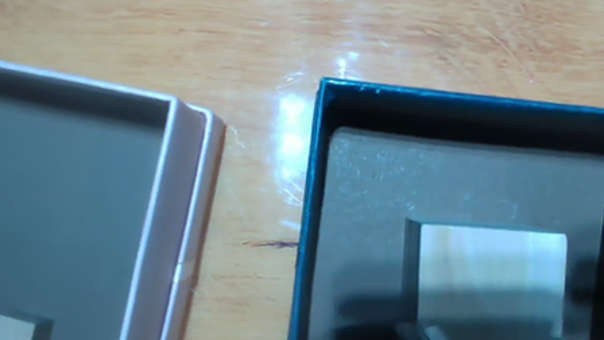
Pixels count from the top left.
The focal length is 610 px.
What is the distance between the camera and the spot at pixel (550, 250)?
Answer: 24.0 cm.
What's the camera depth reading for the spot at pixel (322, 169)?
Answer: 29.7 cm.
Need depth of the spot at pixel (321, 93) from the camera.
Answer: 23.8 cm.
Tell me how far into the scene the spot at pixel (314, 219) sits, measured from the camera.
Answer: 28.6 cm.
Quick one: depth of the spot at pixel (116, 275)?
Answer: 31.4 cm.
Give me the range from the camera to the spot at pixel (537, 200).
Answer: 30.1 cm.
